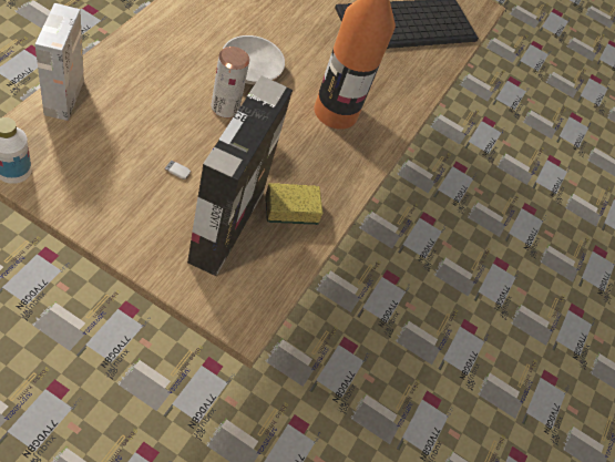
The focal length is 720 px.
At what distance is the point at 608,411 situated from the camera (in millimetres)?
2106

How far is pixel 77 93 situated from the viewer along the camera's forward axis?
1277 mm

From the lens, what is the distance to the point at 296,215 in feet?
4.003

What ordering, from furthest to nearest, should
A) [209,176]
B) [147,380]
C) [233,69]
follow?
[147,380] > [233,69] > [209,176]

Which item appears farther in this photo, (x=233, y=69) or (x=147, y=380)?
(x=147, y=380)

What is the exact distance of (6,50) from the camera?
7.674 feet

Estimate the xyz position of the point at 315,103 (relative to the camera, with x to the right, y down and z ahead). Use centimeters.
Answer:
(1.5, -24.5, 139.1)

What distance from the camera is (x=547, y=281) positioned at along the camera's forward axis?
7.583 feet

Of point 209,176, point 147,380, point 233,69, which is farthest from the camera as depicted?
point 147,380

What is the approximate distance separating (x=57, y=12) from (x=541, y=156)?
1915 millimetres

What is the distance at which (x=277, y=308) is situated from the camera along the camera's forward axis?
114.9 centimetres

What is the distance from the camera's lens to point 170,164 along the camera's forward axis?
1.245m

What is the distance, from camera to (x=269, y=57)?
142.8cm

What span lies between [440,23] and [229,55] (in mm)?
577

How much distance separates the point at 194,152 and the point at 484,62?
6.097ft

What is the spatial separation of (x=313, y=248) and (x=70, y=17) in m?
0.541

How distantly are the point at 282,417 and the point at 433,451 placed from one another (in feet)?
1.365

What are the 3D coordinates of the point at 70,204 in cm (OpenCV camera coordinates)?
(-38.1, -4.3, 116.9)

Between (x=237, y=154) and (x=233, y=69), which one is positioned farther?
(x=233, y=69)

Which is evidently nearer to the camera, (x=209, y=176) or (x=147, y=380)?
(x=209, y=176)

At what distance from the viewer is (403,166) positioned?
2.441 meters

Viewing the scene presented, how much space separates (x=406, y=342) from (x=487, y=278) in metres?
0.376

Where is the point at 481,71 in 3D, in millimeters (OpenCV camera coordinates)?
(673, -618, 2789)
